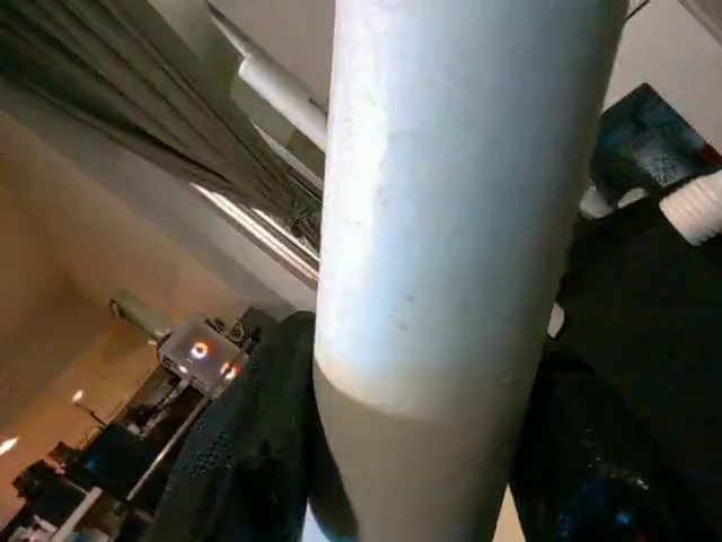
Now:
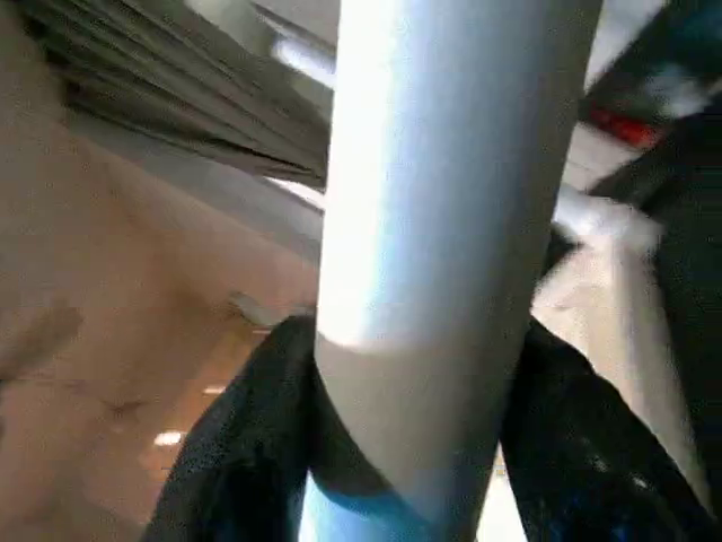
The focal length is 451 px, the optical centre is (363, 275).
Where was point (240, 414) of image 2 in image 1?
on the gripper
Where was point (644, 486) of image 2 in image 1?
on the gripper
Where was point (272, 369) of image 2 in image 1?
on the gripper
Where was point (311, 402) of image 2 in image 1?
on the gripper
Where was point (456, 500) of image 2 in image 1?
on the gripper
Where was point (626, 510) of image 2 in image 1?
on the gripper
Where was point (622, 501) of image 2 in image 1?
on the gripper
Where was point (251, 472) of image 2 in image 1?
on the gripper
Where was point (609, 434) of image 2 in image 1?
on the gripper
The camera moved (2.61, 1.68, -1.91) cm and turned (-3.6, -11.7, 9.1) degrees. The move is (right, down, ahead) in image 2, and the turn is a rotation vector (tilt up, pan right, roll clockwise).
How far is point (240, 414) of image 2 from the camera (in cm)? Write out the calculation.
Same point in image 1: it moves with the camera, so can't triangulate
Estimated depth ~ 6.8 cm
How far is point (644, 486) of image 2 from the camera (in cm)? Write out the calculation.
Same point in image 1: it moves with the camera, so can't triangulate
Estimated depth ~ 5.9 cm
